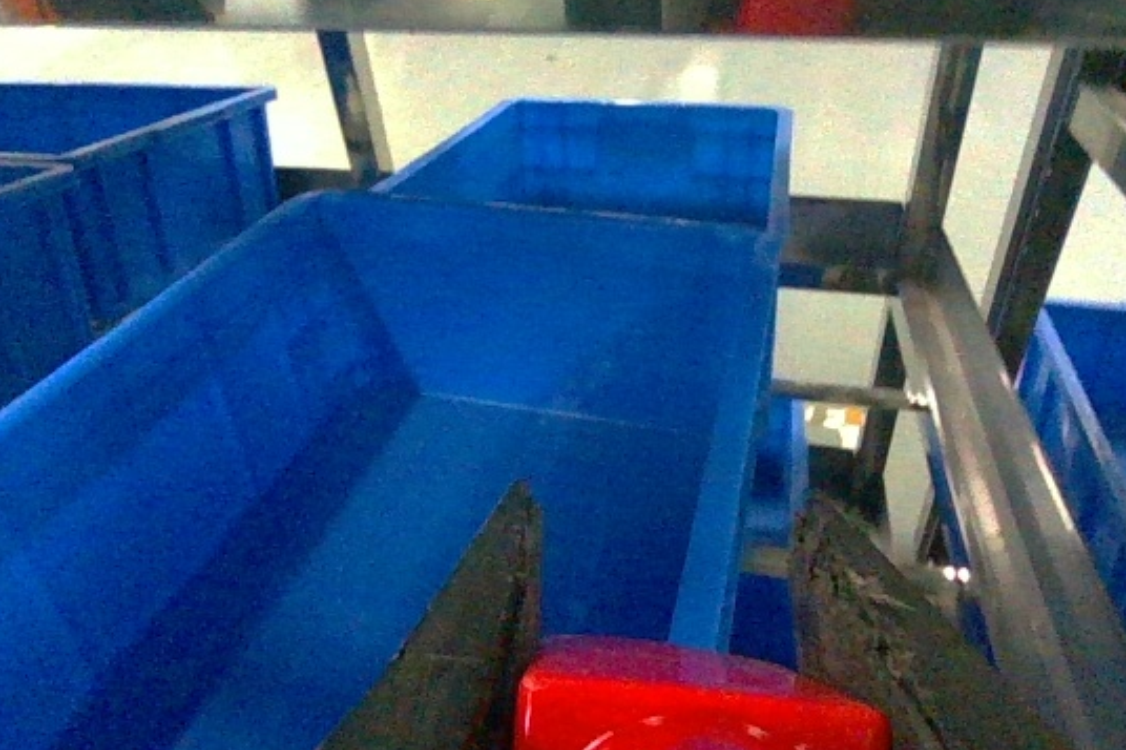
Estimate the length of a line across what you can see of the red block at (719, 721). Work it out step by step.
True size ≈ 3.3 cm
Opposite edges: (515, 721), (887, 721)
Size in pixels = 887 - 515 = 372 px
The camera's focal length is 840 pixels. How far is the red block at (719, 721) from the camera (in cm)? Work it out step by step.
Distance = focal length * true size / size in pixels = 840 * 3.3 / 372 = 7.5 cm
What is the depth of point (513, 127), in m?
0.97
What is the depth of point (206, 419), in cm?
49.5
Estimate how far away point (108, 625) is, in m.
0.44
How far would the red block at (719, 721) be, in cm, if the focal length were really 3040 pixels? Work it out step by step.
Distance = focal length * true size / size in pixels = 3040 * 3.3 / 372 = 27.0 cm
